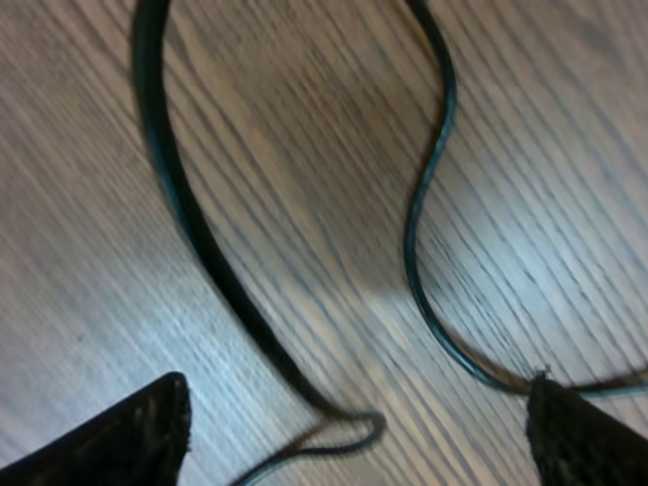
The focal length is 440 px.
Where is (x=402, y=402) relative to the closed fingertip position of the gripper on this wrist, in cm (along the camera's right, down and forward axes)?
(2.6, 3.5, 9.0)

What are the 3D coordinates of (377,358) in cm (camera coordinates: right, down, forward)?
(2.3, 4.8, 18.2)

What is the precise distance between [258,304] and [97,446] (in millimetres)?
116

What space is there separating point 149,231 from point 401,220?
100 mm

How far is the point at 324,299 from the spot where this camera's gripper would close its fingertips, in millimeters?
85

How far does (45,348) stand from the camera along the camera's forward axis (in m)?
0.200

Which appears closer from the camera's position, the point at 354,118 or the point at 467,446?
the point at 354,118

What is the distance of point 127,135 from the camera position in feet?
0.569

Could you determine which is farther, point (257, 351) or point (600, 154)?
point (257, 351)

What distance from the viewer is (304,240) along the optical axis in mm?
174

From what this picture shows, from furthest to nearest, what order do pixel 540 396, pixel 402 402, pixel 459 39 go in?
pixel 402 402, pixel 459 39, pixel 540 396

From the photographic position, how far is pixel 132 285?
0.188m

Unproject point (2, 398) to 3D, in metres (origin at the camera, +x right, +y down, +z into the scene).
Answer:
(-0.144, 0.070, 0.209)

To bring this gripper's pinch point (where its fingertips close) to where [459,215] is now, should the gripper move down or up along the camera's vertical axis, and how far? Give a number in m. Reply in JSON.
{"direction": "up", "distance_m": 0.044}

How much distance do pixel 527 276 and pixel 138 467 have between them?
14.4cm

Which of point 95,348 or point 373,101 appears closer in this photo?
point 373,101

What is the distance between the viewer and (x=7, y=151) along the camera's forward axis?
0.181 metres

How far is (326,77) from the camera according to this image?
0.159m

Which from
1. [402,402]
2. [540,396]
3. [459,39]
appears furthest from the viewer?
[402,402]

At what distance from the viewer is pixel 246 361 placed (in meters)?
0.189

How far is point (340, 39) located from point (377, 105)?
0.026 meters

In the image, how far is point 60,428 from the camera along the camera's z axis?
0.211 metres

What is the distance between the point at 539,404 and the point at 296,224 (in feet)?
0.362

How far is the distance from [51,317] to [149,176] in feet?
0.255

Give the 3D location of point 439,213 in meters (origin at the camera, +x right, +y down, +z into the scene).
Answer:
(0.044, -0.011, 0.165)

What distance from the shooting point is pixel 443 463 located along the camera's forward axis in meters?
0.190

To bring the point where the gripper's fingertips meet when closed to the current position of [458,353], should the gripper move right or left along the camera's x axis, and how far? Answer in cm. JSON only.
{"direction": "right", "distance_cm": 4.7}
